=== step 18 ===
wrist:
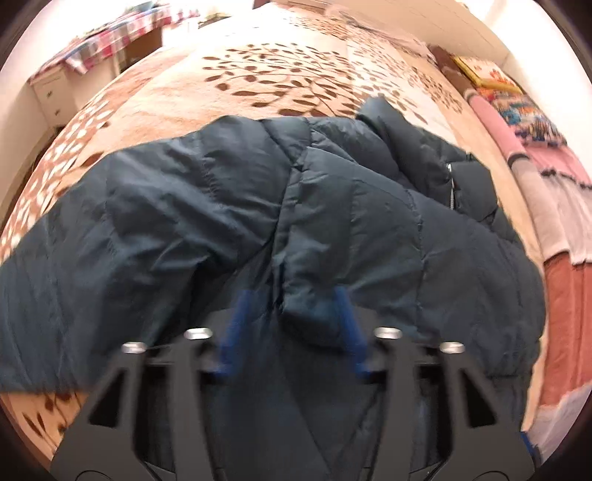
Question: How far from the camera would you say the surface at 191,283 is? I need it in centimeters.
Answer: roughly 11.3 centimeters

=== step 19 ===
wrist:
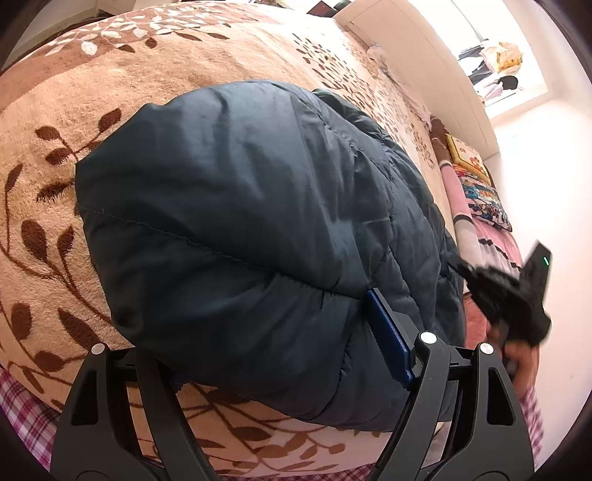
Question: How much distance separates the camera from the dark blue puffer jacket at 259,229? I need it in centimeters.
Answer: roughly 7.5 centimeters

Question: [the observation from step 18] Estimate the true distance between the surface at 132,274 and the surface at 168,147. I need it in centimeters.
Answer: roughly 11.4 centimeters

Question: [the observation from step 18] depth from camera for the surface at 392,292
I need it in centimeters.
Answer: roughly 13.1 centimeters

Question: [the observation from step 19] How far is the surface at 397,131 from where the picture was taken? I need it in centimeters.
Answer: roughly 57.9 centimeters

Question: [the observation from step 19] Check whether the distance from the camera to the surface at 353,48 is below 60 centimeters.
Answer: no

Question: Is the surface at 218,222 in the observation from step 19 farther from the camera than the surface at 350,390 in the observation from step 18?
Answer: no

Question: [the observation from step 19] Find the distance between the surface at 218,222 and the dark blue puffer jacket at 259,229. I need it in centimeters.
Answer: roughly 1.4 centimeters

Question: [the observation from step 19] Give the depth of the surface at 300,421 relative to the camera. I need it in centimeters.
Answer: roughly 14.0 centimeters

